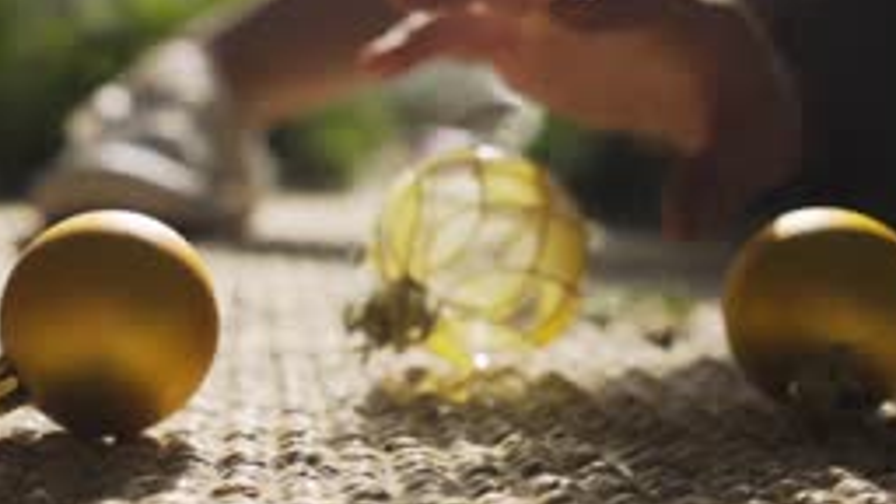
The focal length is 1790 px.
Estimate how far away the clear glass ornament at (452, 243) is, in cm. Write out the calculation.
Edges: (368, 257), (587, 257)
Actual size ≈ 7.6 cm
Size in the image = 587 − 368 = 219 px
Distance = focal length × actual size / size in the image = 1790 × 7.6 / 219 = 62.1 cm
